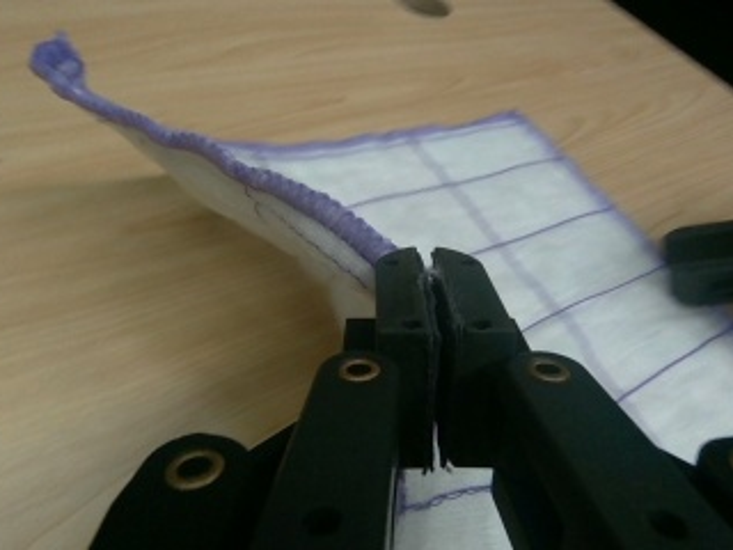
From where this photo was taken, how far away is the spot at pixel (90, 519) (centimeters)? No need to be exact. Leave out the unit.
14

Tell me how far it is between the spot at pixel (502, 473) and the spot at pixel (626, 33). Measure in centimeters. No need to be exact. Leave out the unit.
54

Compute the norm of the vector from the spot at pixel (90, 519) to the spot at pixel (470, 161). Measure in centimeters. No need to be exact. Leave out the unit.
24

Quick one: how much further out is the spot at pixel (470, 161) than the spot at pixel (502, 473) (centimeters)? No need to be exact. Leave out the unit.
21

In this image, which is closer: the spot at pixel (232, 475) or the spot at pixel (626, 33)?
spot at pixel (232, 475)

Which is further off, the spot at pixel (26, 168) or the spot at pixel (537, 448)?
spot at pixel (26, 168)

